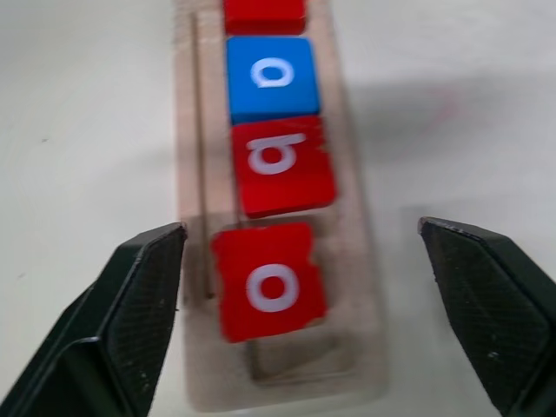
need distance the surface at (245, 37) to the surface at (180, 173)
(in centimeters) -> Close to 5.7 centimeters.
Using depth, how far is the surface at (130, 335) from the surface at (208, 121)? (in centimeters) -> Best guess: 8.8 centimeters.
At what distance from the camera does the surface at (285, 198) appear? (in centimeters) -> It's about 11.1 centimeters away.
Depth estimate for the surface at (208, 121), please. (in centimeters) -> Close to 13.0 centimeters.
